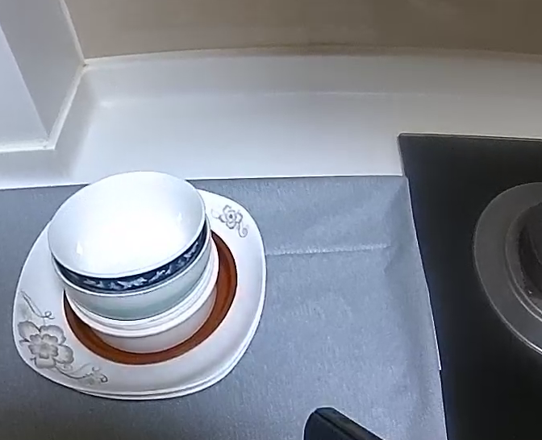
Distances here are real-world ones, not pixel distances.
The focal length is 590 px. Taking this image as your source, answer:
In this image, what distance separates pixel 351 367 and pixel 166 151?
31.6 centimetres

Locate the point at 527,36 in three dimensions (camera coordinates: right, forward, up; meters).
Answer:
(0.313, 0.644, 0.214)

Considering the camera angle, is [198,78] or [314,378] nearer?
[314,378]

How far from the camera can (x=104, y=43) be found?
2.203 ft

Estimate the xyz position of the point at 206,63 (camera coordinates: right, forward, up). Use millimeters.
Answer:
(-69, 679, 181)

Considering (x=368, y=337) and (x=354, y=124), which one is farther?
(x=354, y=124)

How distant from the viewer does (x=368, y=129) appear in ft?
2.160

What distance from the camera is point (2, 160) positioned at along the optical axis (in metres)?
0.602

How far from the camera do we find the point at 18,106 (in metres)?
0.561

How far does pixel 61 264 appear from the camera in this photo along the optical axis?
40.6 centimetres

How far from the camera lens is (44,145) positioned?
59.9 centimetres

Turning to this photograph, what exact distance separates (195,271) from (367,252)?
0.182m

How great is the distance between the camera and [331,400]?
0.456 m

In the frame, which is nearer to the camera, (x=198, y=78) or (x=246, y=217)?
(x=246, y=217)

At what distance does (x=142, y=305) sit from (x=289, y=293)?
14.7cm

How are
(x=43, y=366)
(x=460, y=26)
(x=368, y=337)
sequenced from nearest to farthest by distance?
(x=43, y=366), (x=368, y=337), (x=460, y=26)

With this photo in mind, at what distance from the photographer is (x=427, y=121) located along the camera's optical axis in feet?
2.179

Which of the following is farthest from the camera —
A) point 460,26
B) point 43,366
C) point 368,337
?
point 460,26

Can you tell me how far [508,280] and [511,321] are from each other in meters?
0.043

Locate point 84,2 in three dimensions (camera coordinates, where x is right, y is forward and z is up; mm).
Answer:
(-198, 626, 250)

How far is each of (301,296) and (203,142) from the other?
0.226 m

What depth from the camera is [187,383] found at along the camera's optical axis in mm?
436

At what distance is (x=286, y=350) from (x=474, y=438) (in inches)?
6.75
